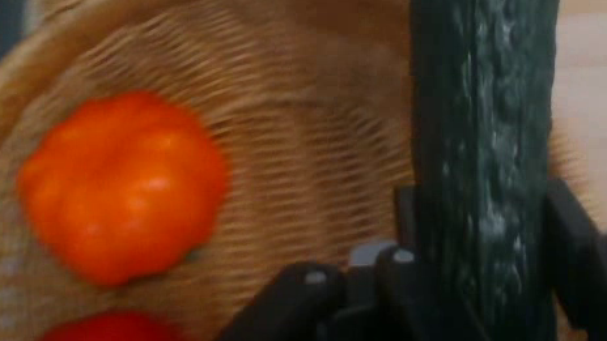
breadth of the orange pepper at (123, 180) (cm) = 7
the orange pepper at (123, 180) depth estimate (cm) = 29
